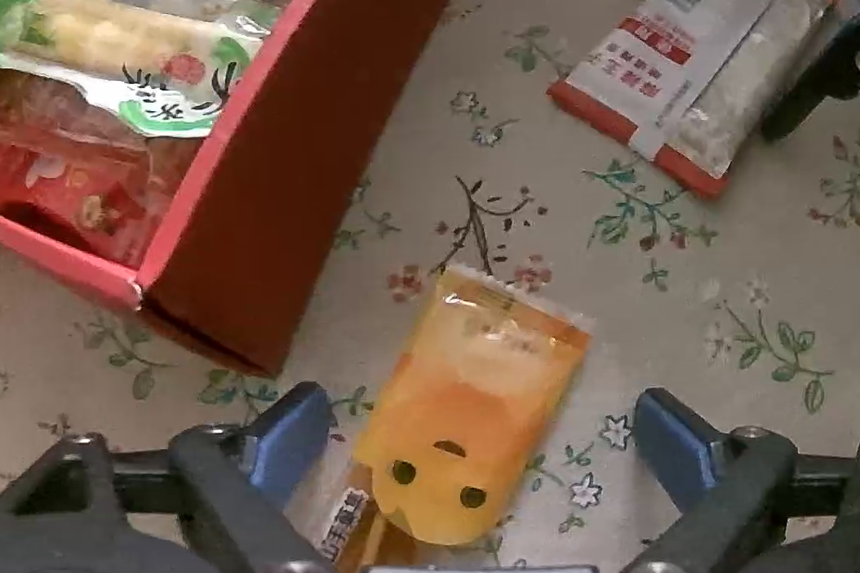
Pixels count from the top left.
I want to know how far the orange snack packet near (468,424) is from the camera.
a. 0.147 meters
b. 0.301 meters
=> a
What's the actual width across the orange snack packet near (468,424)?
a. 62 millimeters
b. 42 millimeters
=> b
